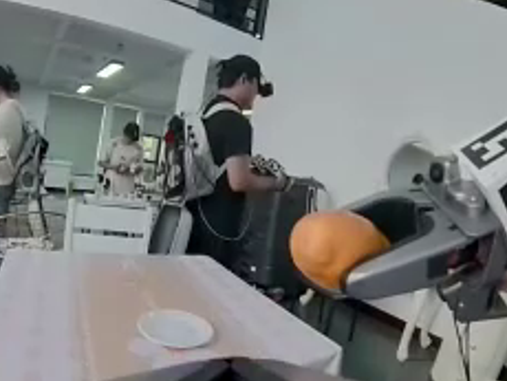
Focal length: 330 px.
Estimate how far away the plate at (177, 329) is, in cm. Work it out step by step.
True size ≈ 15.3 cm
Edge pixels: (137, 329), (212, 329)
Size in the image = 212 − 137 = 75 px
Distance from the camera = focal length × true size / size in the image = 330 × 15.3 / 75 = 67.3 cm
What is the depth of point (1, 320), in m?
0.538
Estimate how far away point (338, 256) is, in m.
0.230
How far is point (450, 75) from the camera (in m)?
2.273
